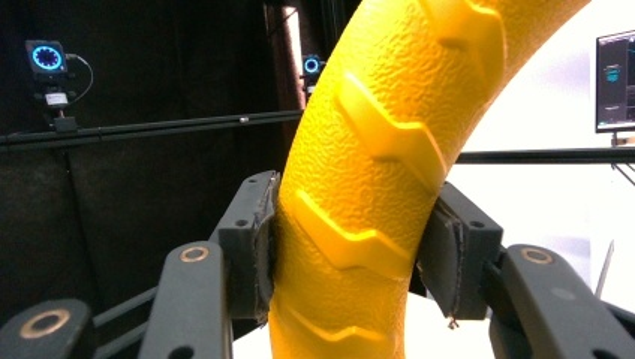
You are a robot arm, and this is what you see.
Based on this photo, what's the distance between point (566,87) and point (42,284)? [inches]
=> 75.8 in
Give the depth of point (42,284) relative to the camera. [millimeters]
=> 881 mm
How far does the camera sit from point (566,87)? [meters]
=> 1.307 m
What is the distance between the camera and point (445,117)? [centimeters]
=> 6.4 cm
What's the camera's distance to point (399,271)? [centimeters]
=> 7.5 cm
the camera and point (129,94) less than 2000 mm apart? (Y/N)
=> Y
